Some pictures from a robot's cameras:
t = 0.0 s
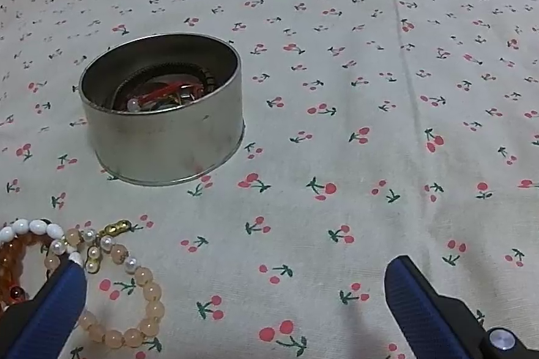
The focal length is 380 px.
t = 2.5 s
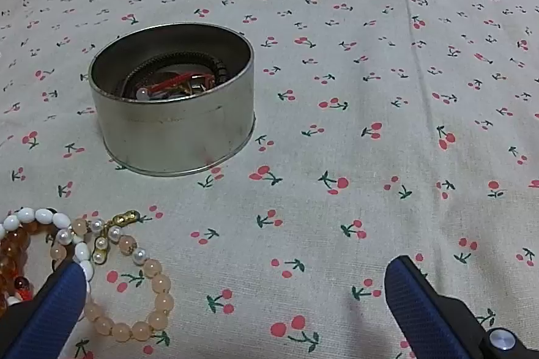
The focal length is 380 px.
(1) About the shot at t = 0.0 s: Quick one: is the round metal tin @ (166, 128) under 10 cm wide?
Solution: yep
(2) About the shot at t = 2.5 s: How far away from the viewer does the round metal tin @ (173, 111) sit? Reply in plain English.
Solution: Estimated at 17 cm.
